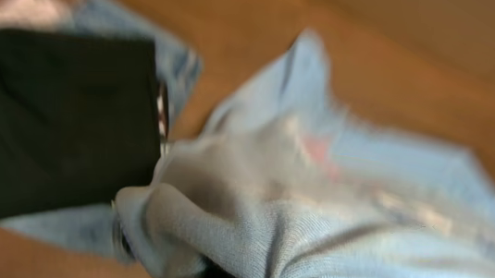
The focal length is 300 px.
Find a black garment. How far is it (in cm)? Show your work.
Position in the image: (62, 125)
Edge pixels: (65, 33), (65, 207)
Apparent span = 207 - 33 = 174 px
Real span ≈ 20.6 cm
Depth = focal length × real span / apparent span = 300 × 20.6 / 174 = 35.5 cm
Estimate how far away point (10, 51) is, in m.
0.333
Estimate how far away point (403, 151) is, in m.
0.559
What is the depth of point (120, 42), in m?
0.374
